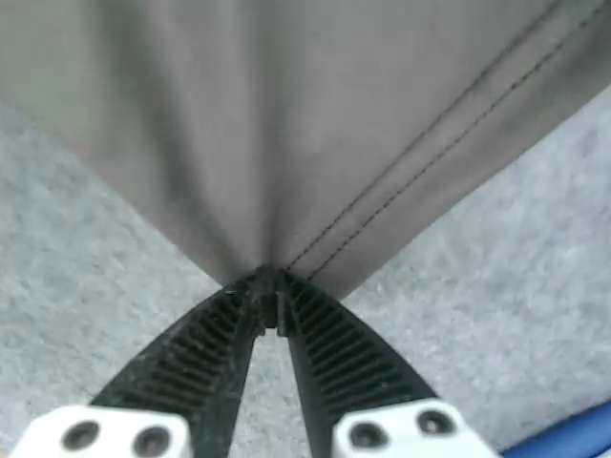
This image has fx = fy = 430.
Let me know the depth of the cloth located at (287,134). Measure in cm. No need to be exact. Reply in plain English.
=> The distance from the camera to the cloth located at (287,134) is 13 cm.
distance from camera to point (452,426) in cm? No need to be exact. Reply in plain English.
=> The distance between the lens and point (452,426) is 8 cm.
How far into the scene is point (335,225), counting from the camera in cm? No need to be exact. Reply in plain English.
=> Seen from the camera, point (335,225) lies at a depth of 14 cm.
What's the z-distance of point (560,368) from the camera in cm? No need to be exact. Reply in plain English.
=> Relative to the camera, point (560,368) sits at a depth of 18 cm.
